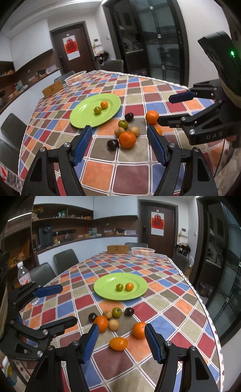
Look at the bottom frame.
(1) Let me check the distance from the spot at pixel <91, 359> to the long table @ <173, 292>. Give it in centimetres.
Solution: Looks like 38.1 cm.
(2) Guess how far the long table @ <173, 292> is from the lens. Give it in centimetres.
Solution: I'd say 35.7 cm.
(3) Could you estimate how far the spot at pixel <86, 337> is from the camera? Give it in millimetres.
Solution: 89 mm from the camera.
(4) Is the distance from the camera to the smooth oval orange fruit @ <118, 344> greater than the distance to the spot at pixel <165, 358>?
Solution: Yes
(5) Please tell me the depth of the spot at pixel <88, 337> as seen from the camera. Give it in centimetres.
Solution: Maybe 8.9 cm.
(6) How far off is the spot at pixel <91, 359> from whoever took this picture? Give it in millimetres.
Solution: Looks like 164 mm.
